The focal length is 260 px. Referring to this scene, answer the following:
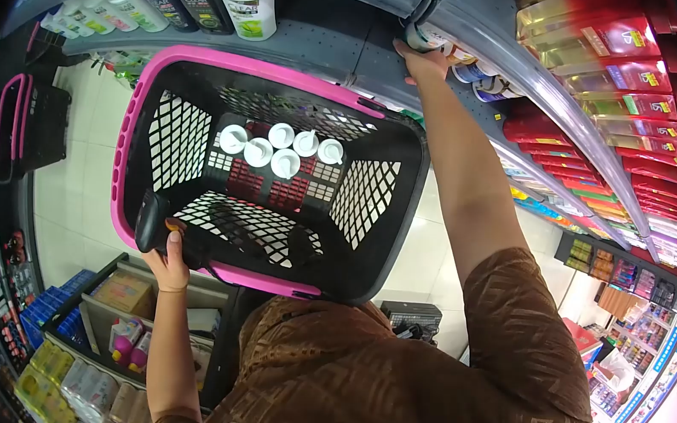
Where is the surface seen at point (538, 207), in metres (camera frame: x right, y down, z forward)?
(1.237, -0.042, 1.280)

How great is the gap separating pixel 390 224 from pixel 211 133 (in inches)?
24.09

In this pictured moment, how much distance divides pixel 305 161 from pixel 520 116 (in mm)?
684

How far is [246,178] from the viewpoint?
82.2 cm

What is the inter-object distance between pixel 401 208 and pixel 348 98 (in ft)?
0.741

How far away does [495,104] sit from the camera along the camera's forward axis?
22.18 inches

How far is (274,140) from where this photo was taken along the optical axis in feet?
2.047

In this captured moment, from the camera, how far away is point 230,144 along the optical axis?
1.962 feet

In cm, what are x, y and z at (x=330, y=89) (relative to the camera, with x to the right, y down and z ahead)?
(-1.5, -19.9, 39.3)

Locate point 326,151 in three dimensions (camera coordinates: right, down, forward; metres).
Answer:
(-0.030, -0.150, 0.648)

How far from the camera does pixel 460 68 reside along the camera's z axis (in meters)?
0.506

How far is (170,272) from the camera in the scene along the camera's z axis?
1.087ft

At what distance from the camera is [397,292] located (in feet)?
4.936

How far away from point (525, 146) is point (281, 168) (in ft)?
2.172

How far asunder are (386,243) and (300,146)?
32.4cm

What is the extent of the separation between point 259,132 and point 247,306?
54.6cm

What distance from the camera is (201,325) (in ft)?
3.492

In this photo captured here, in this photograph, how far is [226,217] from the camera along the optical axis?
0.624 m
